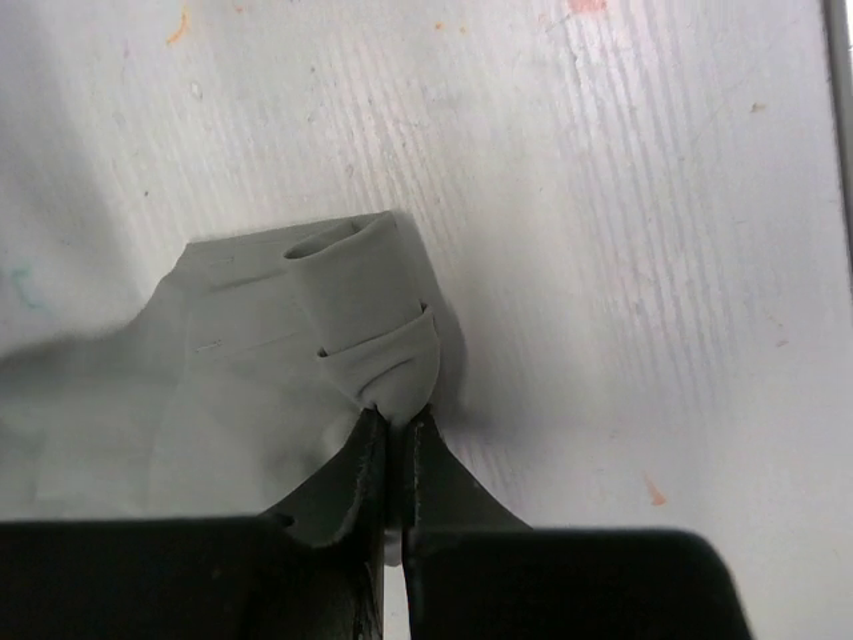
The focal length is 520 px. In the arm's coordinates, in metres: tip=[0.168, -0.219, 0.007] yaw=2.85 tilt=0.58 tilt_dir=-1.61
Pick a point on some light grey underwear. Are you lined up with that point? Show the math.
Light grey underwear: at (333, 340)
Going straight down, the gripper lands at: (406, 409)
Gap right in the image ≈ -0.016 m
Gap up in the image ≈ 0.023 m
Image right, in the arm's axes = (cos(yaw), sin(yaw)) = (cos(2.85), sin(2.85)) = (-0.958, 0.287)
Image up, in the arm's axes = (-sin(yaw), cos(yaw)) = (-0.287, -0.958)
Move = gap right * image right + gap up * image up = -0.016 * (-0.958, 0.287) + 0.023 * (-0.287, -0.958) = (0.009, -0.027) m
New position = tip + move = (0.168, -0.219) + (0.009, -0.027) = (0.177, -0.246) m
Distance to move = sqrt(0.009^2 + (-0.027)^2) = 0.028 m
Lined up (within 0.02 m)? 0.028 >= 0.02, so no
